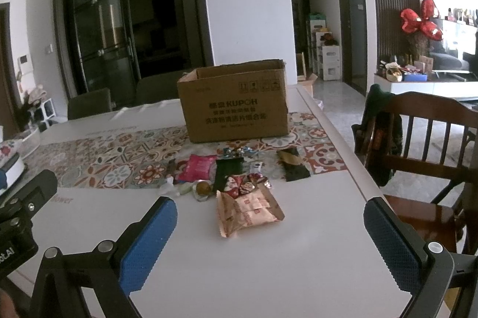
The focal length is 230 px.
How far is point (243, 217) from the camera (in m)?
0.272
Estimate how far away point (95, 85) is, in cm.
166.1
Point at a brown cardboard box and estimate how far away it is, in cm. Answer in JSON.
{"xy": [227, 101], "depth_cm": 46.7}
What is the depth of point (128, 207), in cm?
32.3
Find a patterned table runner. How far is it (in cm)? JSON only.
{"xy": [118, 160], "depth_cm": 47.2}
